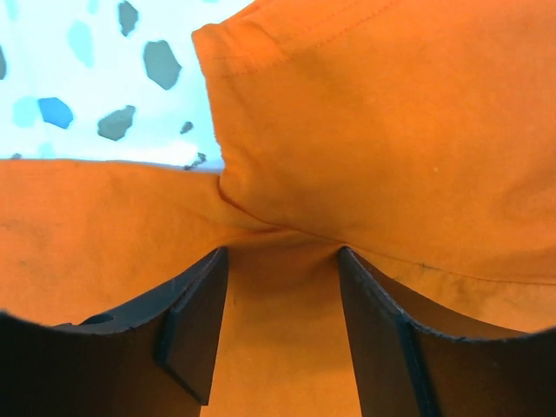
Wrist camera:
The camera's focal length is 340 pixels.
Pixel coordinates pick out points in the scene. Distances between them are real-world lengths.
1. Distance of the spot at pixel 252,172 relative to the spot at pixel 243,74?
Close to 1.5 inches.
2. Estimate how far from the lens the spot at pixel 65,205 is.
About 5.9 inches from the camera.
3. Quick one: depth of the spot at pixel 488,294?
Approximately 5.9 inches.
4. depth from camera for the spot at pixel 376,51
Looks like 5.0 inches.
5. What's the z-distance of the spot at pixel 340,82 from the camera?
It's roughly 5.1 inches from the lens.
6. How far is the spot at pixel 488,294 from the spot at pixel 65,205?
About 7.5 inches apart.
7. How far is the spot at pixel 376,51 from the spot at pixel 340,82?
Around 0.7 inches.
